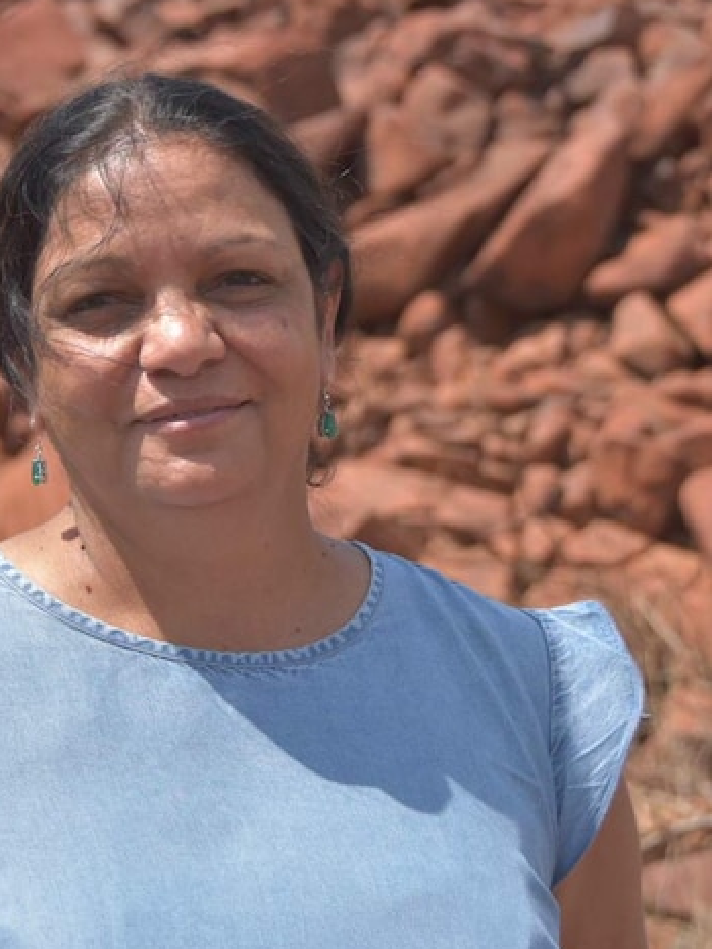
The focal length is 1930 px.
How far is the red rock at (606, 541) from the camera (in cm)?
722.7
